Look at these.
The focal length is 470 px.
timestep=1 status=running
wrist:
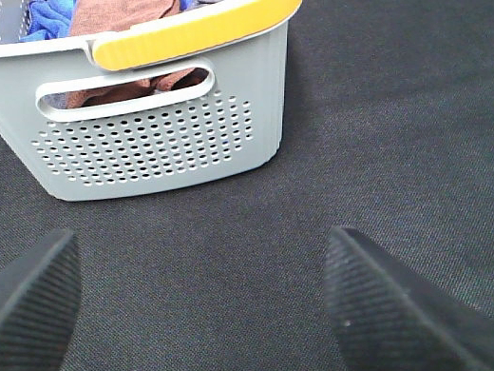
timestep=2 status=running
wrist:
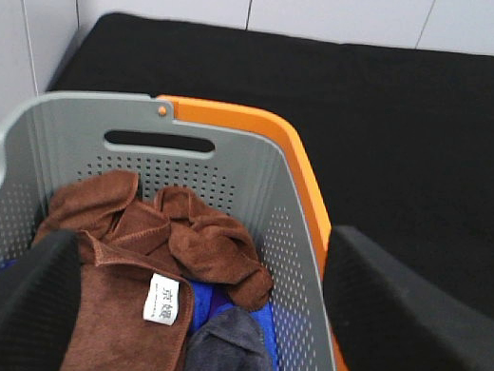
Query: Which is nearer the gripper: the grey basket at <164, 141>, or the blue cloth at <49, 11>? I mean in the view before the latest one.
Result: the grey basket
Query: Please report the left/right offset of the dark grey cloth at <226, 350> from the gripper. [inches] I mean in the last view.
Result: right 0.9 inches
